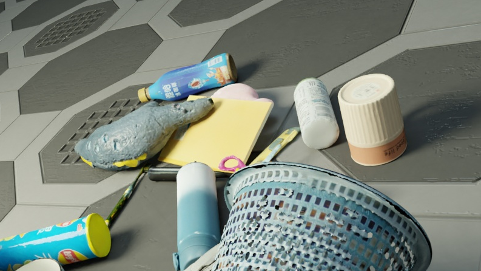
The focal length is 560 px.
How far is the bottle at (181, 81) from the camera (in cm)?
120.0
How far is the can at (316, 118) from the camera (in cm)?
92.6
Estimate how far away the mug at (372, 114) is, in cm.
81.6
